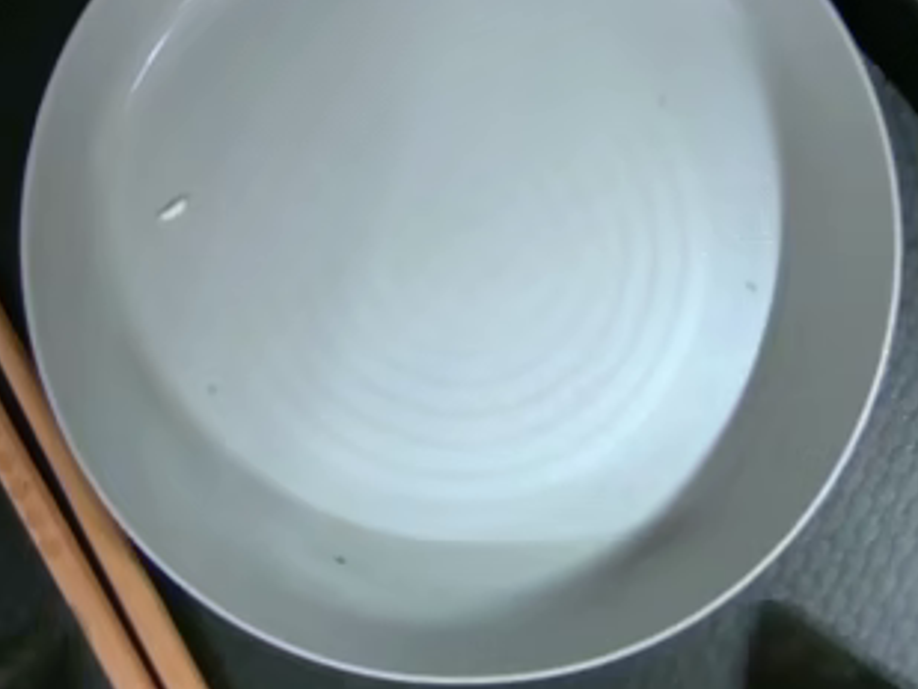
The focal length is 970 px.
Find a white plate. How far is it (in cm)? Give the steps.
Pixel: (459, 245)
Edge pixels: (25, 240), (898, 240)
Size in the image = 898 - 25 = 873 px
Real size ≈ 19.8 cm
Depth = focal length * real size / size in the image = 970 * 19.8 / 873 = 22.0 cm
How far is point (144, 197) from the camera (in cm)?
21.6
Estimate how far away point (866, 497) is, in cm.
23.3
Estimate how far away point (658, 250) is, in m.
0.227
